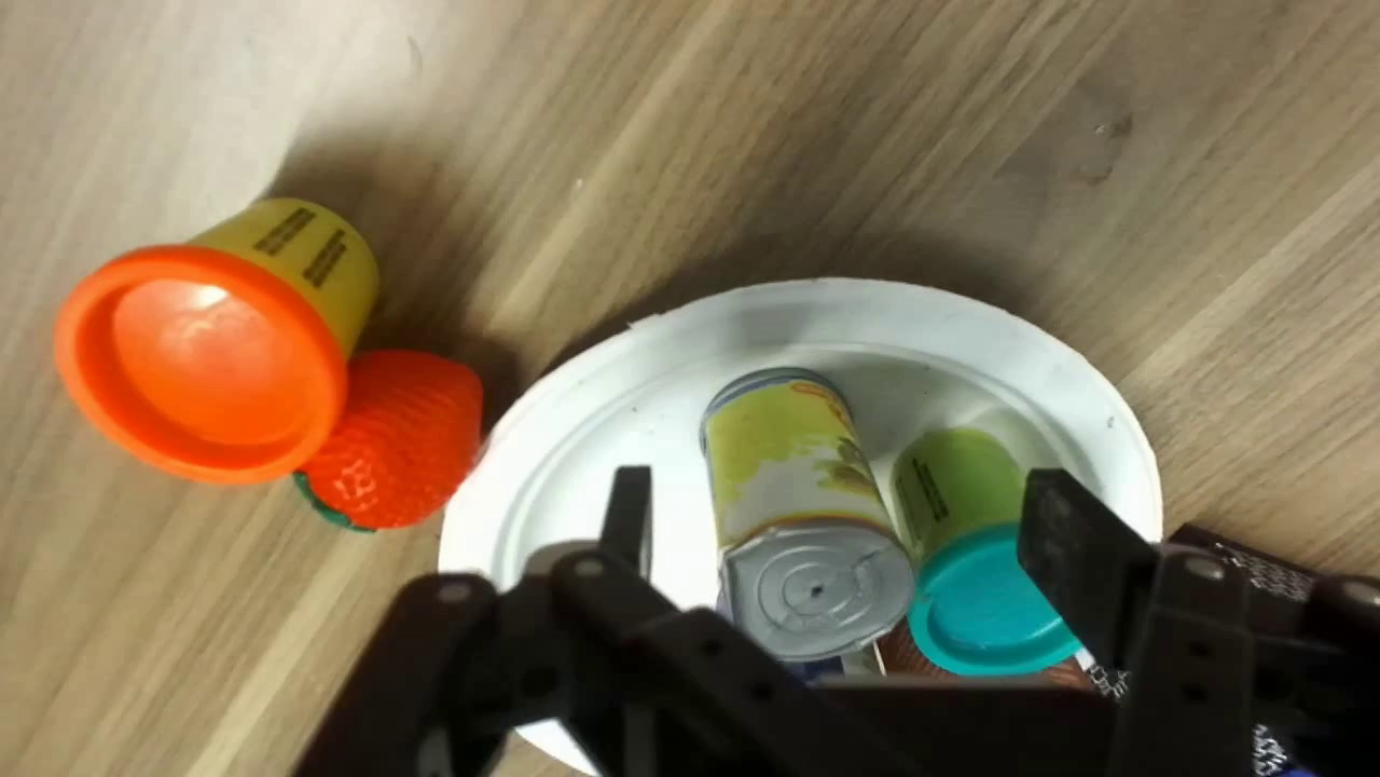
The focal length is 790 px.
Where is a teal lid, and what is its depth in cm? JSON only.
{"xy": [989, 629], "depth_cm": 20.9}
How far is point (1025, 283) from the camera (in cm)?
21.3
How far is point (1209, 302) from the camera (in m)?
0.219
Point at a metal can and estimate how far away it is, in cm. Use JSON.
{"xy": [816, 573], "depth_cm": 17.7}
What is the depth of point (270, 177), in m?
0.188
